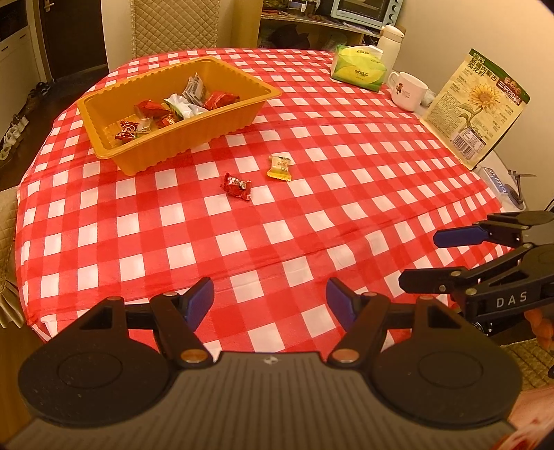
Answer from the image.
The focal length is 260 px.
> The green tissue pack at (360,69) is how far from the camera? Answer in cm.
Roughly 55.0 centimeters
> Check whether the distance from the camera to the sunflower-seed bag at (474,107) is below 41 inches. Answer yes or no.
Yes
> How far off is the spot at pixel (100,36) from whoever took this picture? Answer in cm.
Roughly 176.6 centimeters
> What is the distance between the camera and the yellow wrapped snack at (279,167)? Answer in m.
Roughly 0.340 meters
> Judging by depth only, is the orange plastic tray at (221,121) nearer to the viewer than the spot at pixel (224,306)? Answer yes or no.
No
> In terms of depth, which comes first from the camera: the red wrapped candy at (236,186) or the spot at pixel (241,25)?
The red wrapped candy at (236,186)
